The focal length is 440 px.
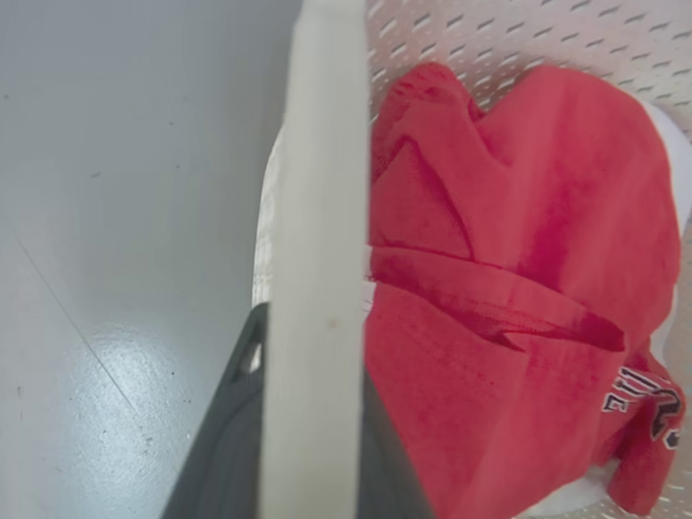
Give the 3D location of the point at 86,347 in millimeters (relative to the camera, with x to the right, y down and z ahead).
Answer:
(-123, 42, 190)

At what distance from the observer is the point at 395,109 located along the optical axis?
164 mm

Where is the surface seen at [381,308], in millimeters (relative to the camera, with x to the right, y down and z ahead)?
(11, 16, 144)

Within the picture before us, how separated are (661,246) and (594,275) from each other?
57 mm

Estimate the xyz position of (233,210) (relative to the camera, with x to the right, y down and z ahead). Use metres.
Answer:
(-0.057, -0.025, 0.211)

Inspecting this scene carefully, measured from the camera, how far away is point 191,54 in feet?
0.674

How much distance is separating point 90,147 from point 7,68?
0.051 m

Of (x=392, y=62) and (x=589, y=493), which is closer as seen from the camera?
(x=392, y=62)

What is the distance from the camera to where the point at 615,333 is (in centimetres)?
17.4

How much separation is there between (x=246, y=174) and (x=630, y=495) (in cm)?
24.2

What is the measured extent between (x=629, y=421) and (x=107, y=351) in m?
0.248

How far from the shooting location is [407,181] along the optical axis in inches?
6.13

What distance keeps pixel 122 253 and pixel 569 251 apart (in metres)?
0.192

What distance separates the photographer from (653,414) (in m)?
0.208

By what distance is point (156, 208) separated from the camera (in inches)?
7.96

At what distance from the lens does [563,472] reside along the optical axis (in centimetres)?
17.8

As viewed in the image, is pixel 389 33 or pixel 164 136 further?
pixel 164 136

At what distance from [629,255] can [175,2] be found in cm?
23.6

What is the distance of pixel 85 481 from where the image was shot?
18.5 cm

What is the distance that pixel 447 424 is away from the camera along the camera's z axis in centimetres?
14.6

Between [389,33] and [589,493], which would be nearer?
[389,33]
